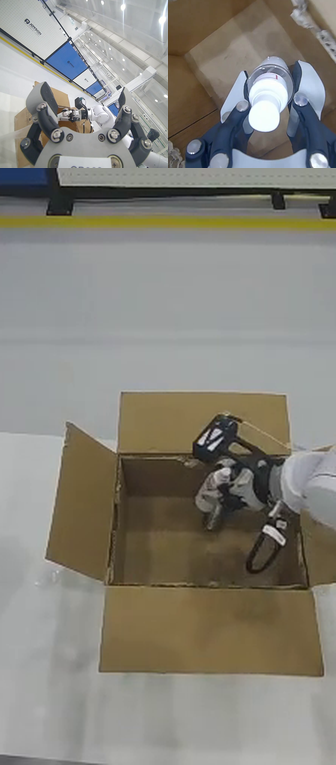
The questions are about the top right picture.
Operator: How far does the white cap located at [264, 116] sit from pixel [274, 112] in metres?
Robot: approximately 0.006 meters
Operator: Camera-to-pixel [229, 145] range in metres?
Robot: approximately 0.078 meters
Operator: Which is nearer to the camera, would you say: pixel [185, 75] or the white cap located at [264, 116]?
Robot: the white cap located at [264, 116]
Operator: How far does pixel [216, 149] lie from the point of view of this shot in metres?
Robot: approximately 0.076 meters
